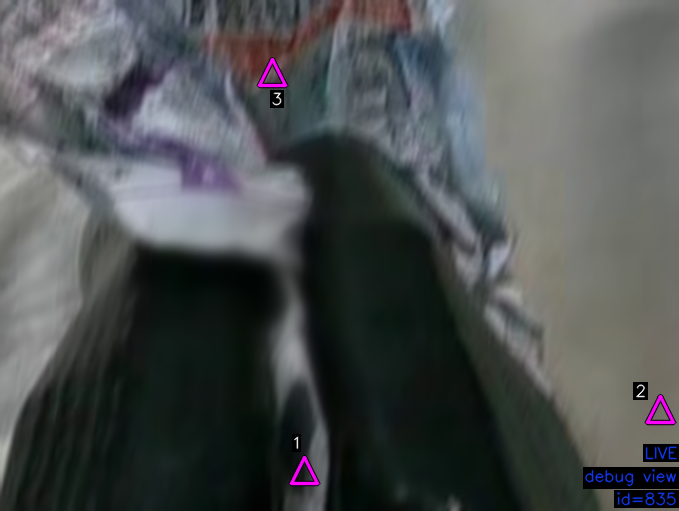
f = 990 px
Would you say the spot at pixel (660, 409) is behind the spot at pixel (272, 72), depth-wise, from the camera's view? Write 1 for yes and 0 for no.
1
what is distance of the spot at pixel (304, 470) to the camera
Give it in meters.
Seen from the camera, the spot at pixel (304, 470) lies at a depth of 0.064 m.
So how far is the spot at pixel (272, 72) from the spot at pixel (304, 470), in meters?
The segment joining the spot at pixel (272, 72) and the spot at pixel (304, 470) has a length of 0.051 m.
